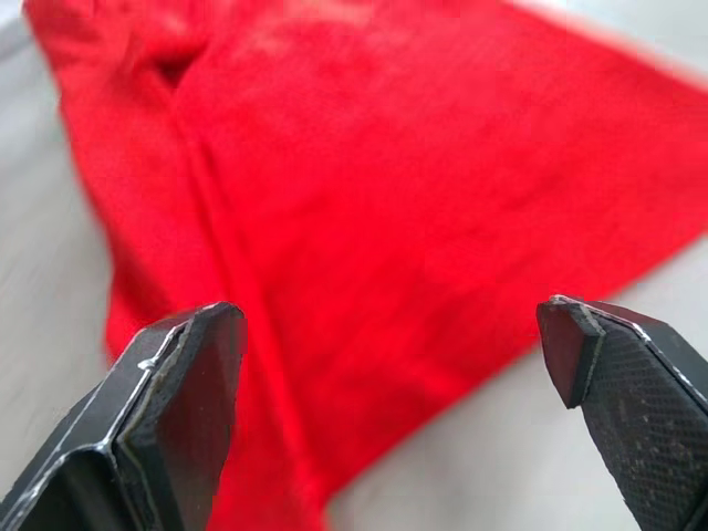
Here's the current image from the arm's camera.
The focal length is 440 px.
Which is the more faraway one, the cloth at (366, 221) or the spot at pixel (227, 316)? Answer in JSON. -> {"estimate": "cloth at (366, 221)"}
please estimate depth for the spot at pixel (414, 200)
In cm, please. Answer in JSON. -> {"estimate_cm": 18.1}
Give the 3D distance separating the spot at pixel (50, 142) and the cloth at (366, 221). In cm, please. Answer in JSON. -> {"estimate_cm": 19.2}
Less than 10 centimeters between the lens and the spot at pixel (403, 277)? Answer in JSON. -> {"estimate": false}
